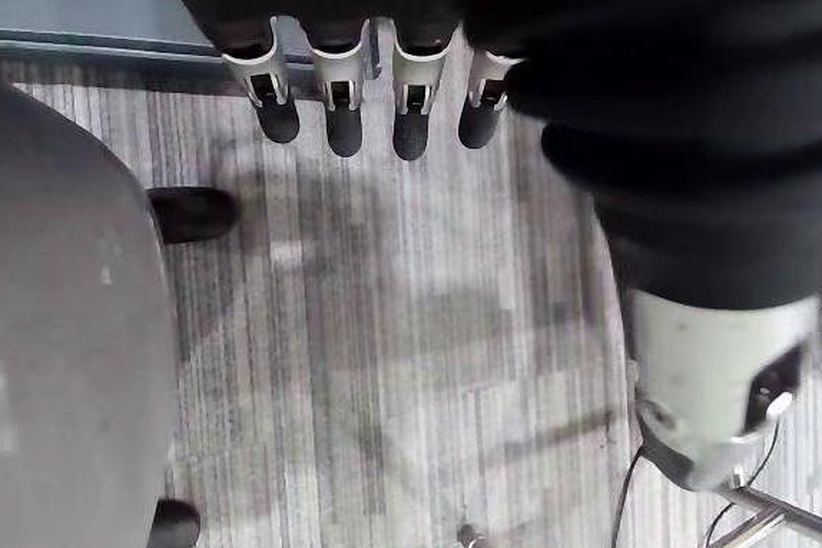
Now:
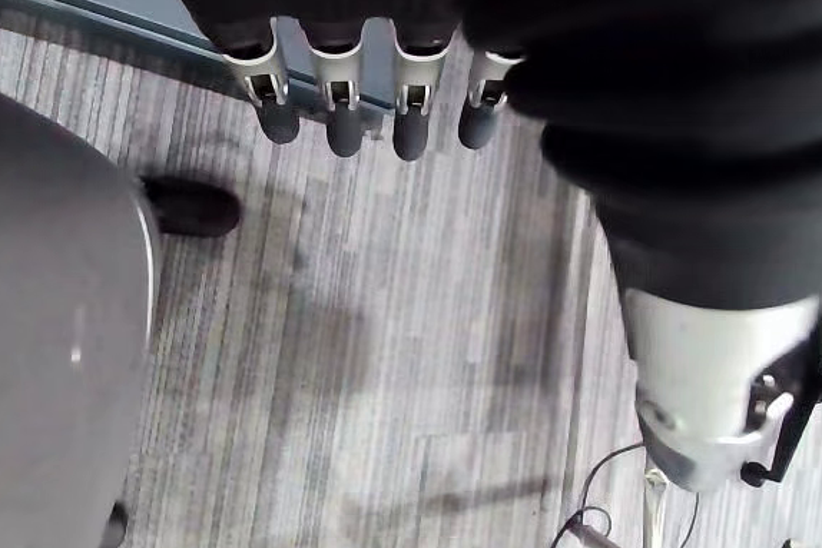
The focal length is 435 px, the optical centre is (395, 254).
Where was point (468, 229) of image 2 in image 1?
[476, 174]
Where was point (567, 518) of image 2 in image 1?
[638, 446]
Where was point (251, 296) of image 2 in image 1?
[267, 288]
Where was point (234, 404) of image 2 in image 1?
[274, 393]
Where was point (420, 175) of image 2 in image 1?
hidden
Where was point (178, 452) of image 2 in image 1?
[231, 447]
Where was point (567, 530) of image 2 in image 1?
[641, 457]
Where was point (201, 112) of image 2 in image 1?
[172, 115]
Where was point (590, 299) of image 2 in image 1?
hidden
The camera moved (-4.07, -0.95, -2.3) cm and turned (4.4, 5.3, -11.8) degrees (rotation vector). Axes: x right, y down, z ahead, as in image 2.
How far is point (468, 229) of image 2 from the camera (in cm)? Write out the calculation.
Same point in image 1: (476, 174)
Lens distortion: small
Corrected for the turn = (476, 174) rotated by (-4.4, -5.3, 11.8) degrees = (445, 222)
Disparity in x = 445 - 468 = -23 px
Pixels from centre = 445 - 395 = 50 px
Depth = (focal length · move right - pixels from centre · move ahead) / disparity = (435 · (-4.07) - 50 · (-2.3)) / (-23) = (-1770.45 - (-115)) / (-23) = -1655.45 / (-23) = 72.0 cm
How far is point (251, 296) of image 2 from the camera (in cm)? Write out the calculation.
Same point in image 1: (267, 288)
Lens distortion: small
Corrected for the turn = (267, 288) rotated by (-4.4, -5.3, 11.8) degrees = (213, 291)
Disparity in x = 213 - 251 = -38 px
Pixels from centre = 213 - 395 = -182 px
Depth = (focal length · move right - pixels from centre · move ahead) / disparity = (435 · (-4.07) - (-182) · (-2.3)) / (-38) = (-1770.45 - 418.6) / (-38) = -2189.05 / (-38) = 57.6 cm
